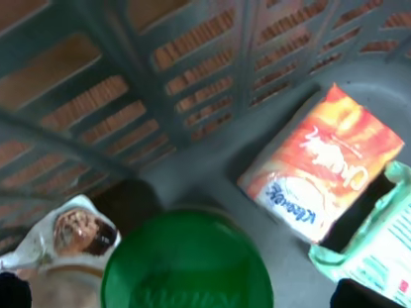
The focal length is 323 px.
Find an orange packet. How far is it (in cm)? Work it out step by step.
Location: (324, 163)
Edge pixels: (277, 215), (366, 110)
Size in the image = √((366 − 277)² + (215 − 110)²) = 138 px
True size ≈ 7.2 cm
Depth = focal length × true size ÷ size in the image = 323 × 7.2 ÷ 138 = 16.9 cm
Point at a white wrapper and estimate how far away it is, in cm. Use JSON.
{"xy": [72, 238], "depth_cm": 18.9}
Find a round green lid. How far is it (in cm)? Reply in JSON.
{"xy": [187, 287], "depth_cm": 12.0}
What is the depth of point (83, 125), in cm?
10.4
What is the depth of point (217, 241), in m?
0.119
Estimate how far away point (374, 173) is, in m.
0.170
